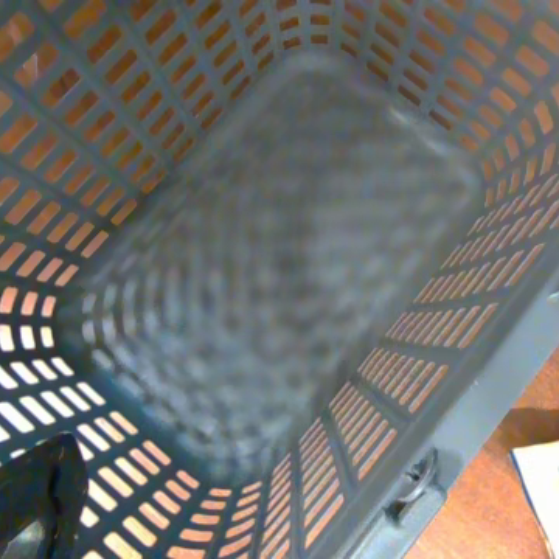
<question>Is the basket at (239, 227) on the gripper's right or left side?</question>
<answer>Left.</answer>
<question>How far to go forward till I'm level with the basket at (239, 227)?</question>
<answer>35.4 centimeters.</answer>
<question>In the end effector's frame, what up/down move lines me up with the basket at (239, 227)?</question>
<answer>Down 8.3 centimeters.</answer>
